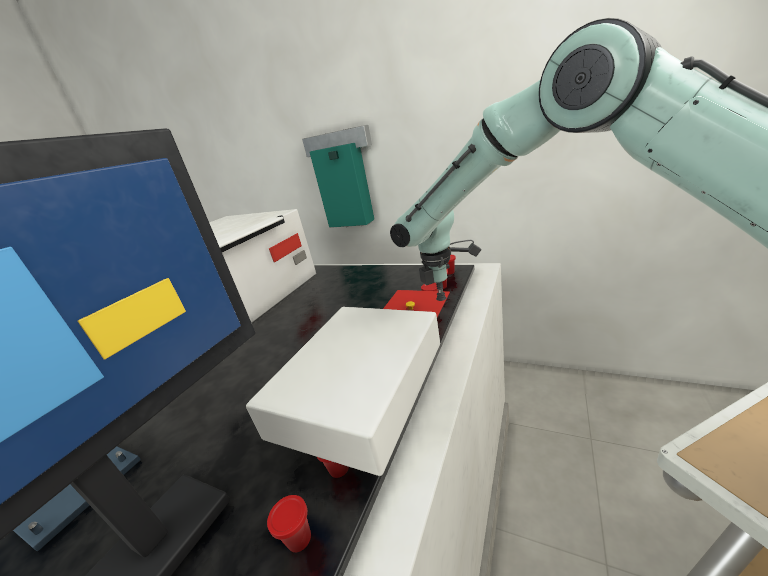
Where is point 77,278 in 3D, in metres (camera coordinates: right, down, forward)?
(-0.371, -0.012, 0.396)

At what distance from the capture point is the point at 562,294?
169.6cm

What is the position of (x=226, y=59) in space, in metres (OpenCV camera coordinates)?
(-0.887, -1.287, 1.839)

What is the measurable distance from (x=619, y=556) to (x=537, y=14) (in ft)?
6.416

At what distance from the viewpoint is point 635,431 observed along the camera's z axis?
1.472 meters

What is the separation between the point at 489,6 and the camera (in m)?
1.286

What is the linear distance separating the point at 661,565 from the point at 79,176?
1.760 m

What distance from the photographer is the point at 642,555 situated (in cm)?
108.5

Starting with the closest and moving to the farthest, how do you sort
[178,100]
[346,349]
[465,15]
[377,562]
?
[377,562], [346,349], [465,15], [178,100]

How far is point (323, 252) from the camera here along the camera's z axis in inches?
86.99

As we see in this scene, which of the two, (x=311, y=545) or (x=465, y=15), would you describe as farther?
(x=465, y=15)

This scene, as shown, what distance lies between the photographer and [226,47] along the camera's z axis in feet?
5.923

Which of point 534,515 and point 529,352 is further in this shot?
point 529,352

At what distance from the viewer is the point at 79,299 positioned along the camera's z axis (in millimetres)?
398

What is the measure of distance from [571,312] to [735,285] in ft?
2.036

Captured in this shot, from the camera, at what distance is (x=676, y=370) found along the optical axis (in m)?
1.643

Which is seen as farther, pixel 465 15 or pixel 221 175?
pixel 221 175

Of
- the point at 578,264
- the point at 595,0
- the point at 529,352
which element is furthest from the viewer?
the point at 529,352

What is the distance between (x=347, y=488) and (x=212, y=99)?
7.544 ft

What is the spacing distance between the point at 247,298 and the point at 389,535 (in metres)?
0.893

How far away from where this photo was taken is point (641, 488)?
4.144 feet

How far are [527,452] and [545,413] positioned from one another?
10.16 inches

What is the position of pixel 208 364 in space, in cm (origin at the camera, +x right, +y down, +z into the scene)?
(-30.3, 13.2, 56.3)
